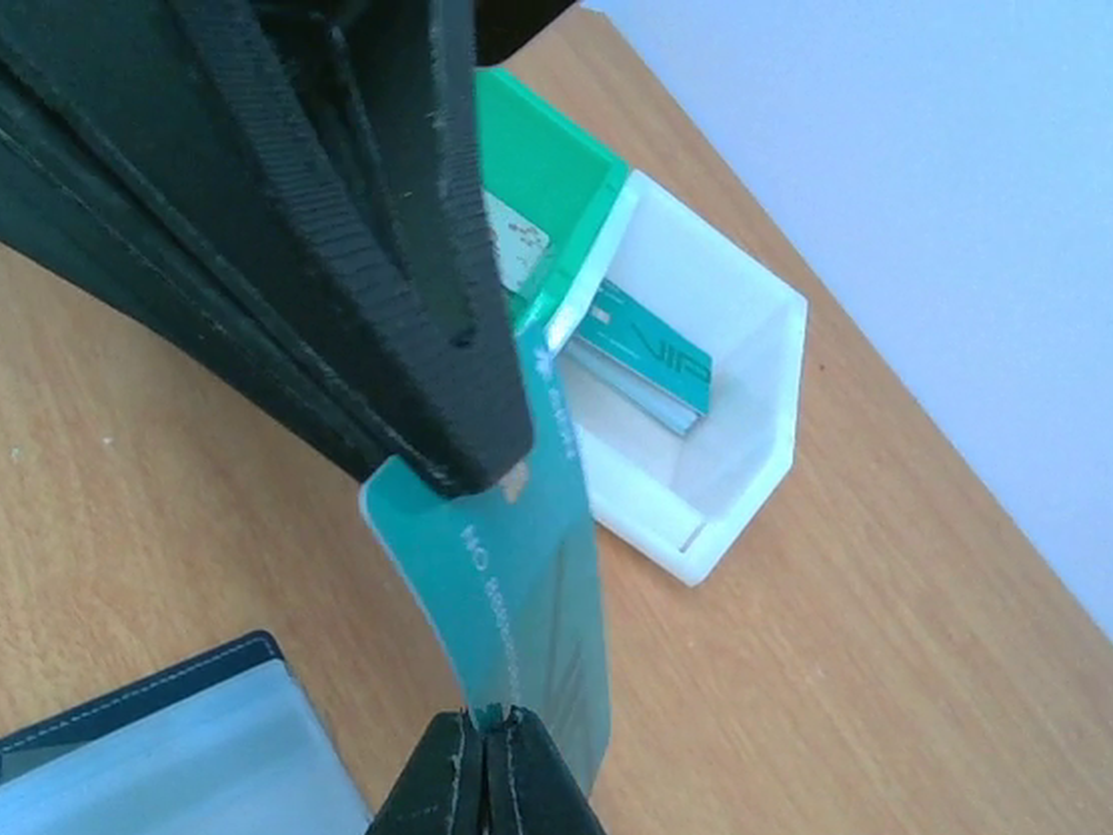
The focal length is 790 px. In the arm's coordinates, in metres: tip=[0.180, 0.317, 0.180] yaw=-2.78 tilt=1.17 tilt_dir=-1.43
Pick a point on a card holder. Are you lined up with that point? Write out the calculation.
Card holder: at (175, 815)
Where the gripper would land, going straight down: (483, 754)
Offset right in the image ≈ -0.016 m
Offset up in the image ≈ 0.026 m (measured in the arm's xy plane; from this camera angle, the point appears below the landing spot)
Image right, in the arm's axes = (cos(yaw), sin(yaw)) = (cos(-2.78), sin(-2.78)) = (-0.935, -0.354)
Image up, in the arm's axes = (-sin(yaw), cos(yaw)) = (0.354, -0.935)
Move = offset right × image right + offset up × image up = -0.016 × (-0.935, -0.354) + 0.026 × (0.354, -0.935) = (0.024, -0.019) m
New position = tip + move = (0.180, 0.317) + (0.024, -0.019) = (0.204, 0.298) m
Distance to move = √(0.024² + (-0.019)²) = 0.031 m
Lined up (within 0.02 m)? 0.031 ≥ 0.02, so no
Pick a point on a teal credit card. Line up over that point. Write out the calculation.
Teal credit card: at (499, 569)
Where the gripper would land, going straight down: (483, 754)
Offset right in the image ≈ -0.006 m (measured in the arm's xy plane; from this camera angle, the point appears right of the landing spot)
Offset up in the image ≈ 0.016 m
Image right, in the arm's axes = (cos(yaw), sin(yaw)) = (cos(-2.78), sin(-2.78)) = (-0.935, -0.354)
Image up, in the arm's axes = (-sin(yaw), cos(yaw)) = (0.354, -0.935)
Move = offset right × image right + offset up × image up = -0.006 × (-0.935, -0.354) + 0.016 × (0.354, -0.935) = (0.011, -0.013) m
New position = tip + move = (0.180, 0.317) + (0.011, -0.013) = (0.191, 0.304) m
Distance to move = √(0.011² + (-0.013)²) = 0.017 m
Lined up to begin with (within 0.02 m)? 0.017 < 0.02, so yes
